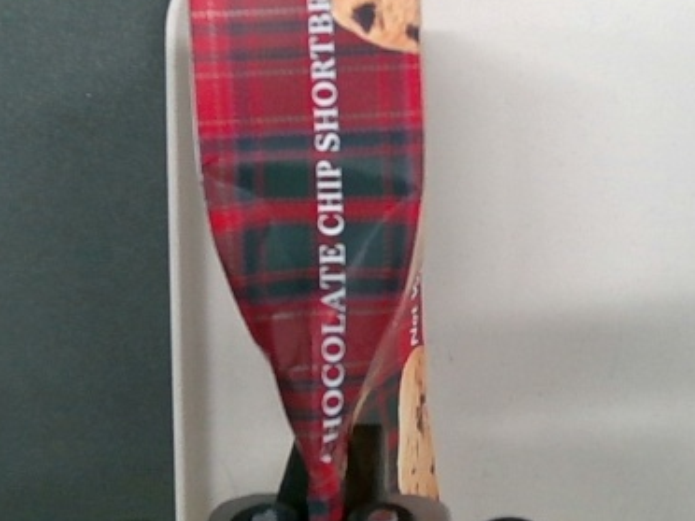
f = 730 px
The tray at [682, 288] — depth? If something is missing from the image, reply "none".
That's 25.0 cm.
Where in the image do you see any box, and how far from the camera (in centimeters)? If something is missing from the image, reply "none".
[318, 176], 11.3 cm
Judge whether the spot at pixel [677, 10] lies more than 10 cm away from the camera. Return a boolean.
True
